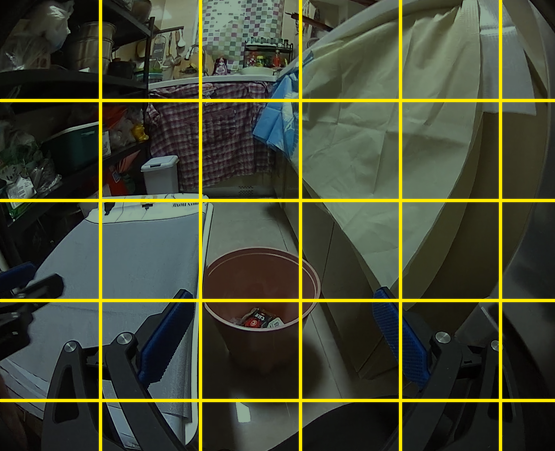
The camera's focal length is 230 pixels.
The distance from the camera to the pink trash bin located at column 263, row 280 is 0.58m.
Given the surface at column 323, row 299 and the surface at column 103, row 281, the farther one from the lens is the surface at column 323, row 299.
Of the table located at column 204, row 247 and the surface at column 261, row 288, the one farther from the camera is the surface at column 261, row 288.
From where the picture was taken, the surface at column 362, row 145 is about 0.31m away.
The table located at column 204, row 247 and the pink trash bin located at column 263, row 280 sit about 0.18m from each other.
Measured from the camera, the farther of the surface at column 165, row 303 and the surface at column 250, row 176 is the surface at column 250, row 176.
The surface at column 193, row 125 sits 1.20m from the camera.
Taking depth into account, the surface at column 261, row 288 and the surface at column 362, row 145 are 0.44m apart.
